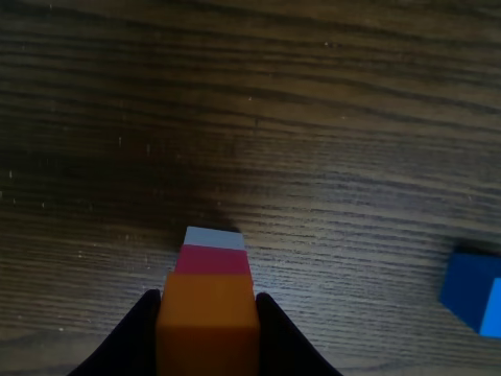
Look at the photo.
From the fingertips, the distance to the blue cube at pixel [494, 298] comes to 123 mm.
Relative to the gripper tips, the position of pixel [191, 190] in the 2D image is higher.
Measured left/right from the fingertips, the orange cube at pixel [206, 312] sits 1 mm to the right.
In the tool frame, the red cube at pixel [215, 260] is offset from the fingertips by 2 mm to the right, 0 mm up and 24 mm forward.
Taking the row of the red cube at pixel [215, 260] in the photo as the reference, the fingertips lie below it.
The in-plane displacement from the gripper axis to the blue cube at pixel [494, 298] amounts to 114 mm to the right and 24 mm down.
